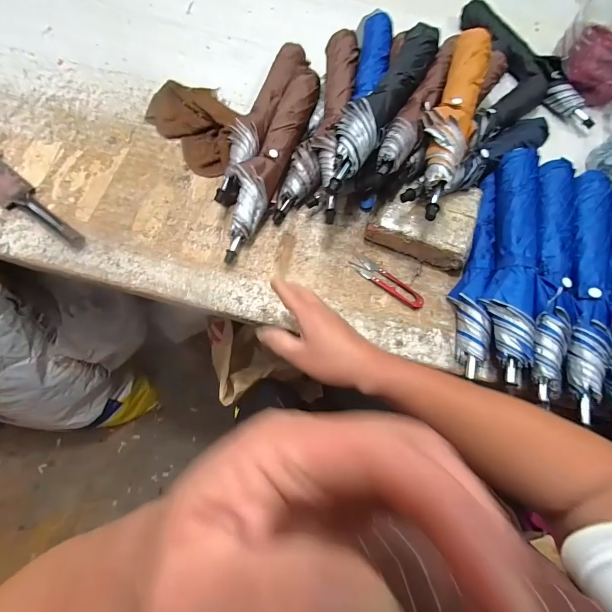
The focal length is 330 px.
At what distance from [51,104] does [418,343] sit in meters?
0.716

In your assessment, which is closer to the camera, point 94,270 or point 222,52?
point 94,270

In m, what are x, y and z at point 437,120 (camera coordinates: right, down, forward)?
(0.165, -0.233, 0.415)

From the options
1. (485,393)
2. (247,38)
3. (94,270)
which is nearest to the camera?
(485,393)

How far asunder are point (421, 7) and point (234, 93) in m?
0.479

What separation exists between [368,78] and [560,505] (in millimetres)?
574

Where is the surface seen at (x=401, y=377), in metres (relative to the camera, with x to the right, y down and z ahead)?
(0.080, 0.060, 0.277)

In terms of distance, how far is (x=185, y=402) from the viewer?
3.933 feet

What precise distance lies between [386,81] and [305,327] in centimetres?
37.5

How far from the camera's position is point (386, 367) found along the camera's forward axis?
0.921ft

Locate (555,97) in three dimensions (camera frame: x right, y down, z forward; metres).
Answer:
(0.457, -0.381, 0.603)

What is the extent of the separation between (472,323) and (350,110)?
32.2cm

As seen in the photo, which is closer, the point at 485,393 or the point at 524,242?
the point at 485,393

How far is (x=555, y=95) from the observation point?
0.602 m

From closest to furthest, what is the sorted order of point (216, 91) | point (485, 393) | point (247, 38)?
point (485, 393) < point (216, 91) < point (247, 38)

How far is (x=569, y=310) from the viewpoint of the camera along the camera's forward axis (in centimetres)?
39.7

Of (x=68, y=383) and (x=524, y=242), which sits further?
(x=68, y=383)

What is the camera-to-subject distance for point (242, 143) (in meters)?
0.486

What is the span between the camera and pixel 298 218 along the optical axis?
1.656ft

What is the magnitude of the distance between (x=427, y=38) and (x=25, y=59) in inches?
27.48

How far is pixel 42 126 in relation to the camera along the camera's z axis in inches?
21.50

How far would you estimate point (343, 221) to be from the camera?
0.505m

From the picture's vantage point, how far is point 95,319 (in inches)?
31.30
